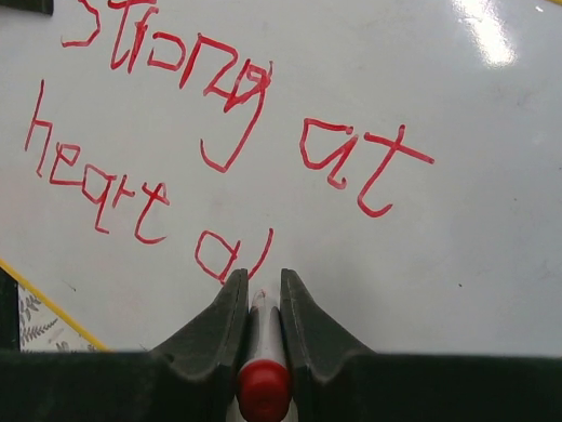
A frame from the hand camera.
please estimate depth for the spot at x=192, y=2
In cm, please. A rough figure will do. 20
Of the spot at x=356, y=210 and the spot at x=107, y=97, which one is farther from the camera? spot at x=107, y=97
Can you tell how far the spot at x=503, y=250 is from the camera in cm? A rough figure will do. 17
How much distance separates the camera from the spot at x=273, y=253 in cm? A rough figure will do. 21
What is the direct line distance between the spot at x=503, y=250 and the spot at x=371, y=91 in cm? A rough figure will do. 8
